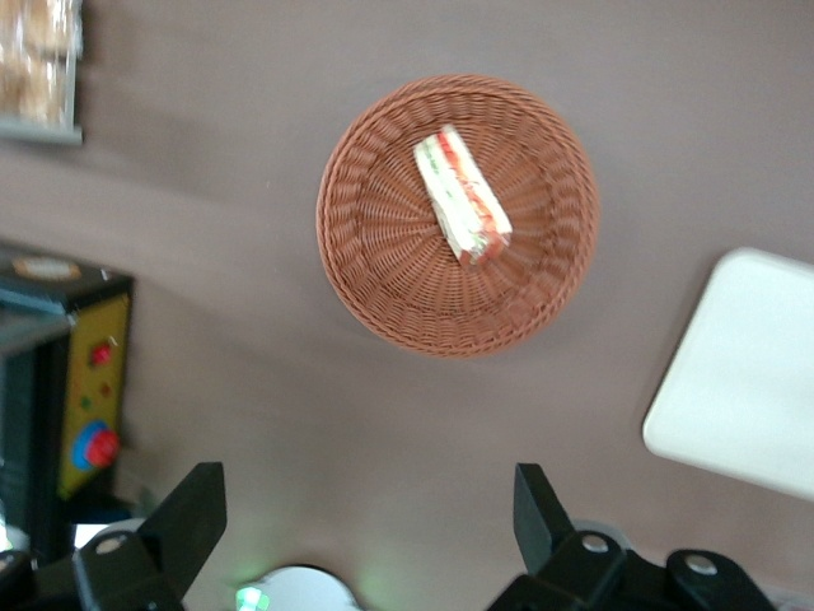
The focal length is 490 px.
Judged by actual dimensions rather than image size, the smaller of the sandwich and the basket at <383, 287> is the sandwich.
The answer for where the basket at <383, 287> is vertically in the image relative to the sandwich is down.
